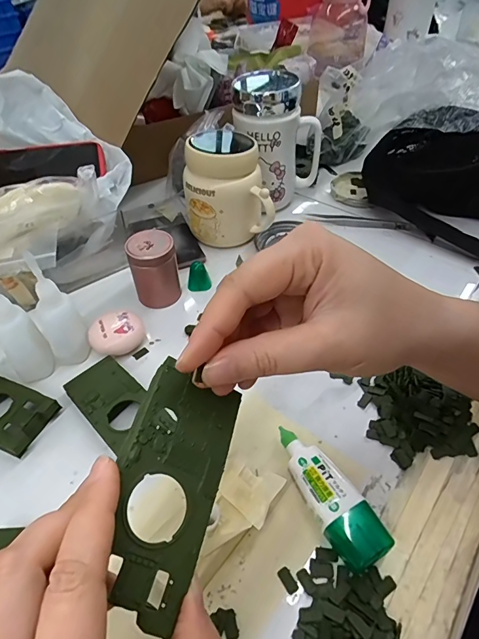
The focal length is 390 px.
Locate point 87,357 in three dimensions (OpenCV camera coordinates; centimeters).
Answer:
(-13.7, 3.4, 35.4)

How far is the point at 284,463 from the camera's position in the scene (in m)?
0.288

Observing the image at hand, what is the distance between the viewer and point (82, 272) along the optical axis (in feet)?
1.355

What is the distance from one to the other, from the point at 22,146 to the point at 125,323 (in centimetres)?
25.4

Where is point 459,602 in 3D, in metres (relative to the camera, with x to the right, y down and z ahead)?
(0.129, 0.166, 0.232)

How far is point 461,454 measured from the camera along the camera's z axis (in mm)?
286

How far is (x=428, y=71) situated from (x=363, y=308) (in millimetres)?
481

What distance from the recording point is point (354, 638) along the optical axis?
0.708 feet

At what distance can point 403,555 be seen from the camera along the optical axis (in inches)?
9.78

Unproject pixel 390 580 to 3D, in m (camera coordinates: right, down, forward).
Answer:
(0.092, 0.158, 0.239)

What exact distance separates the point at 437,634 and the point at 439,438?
0.386 feet

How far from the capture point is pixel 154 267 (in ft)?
1.202

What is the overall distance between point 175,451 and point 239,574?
12.3 centimetres

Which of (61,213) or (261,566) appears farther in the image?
(61,213)

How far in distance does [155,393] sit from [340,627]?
0.563 ft

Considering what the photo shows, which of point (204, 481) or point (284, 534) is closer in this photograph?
point (204, 481)

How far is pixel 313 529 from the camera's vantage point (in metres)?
0.260

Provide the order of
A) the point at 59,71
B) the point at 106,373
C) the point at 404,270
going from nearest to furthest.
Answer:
the point at 106,373, the point at 404,270, the point at 59,71

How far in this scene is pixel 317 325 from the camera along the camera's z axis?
17.4 cm

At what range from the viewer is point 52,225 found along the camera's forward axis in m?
0.357

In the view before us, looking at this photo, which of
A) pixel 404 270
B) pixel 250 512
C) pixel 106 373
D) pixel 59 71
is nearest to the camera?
pixel 250 512

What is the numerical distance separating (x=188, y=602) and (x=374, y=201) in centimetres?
46.1

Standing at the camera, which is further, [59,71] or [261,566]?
[59,71]
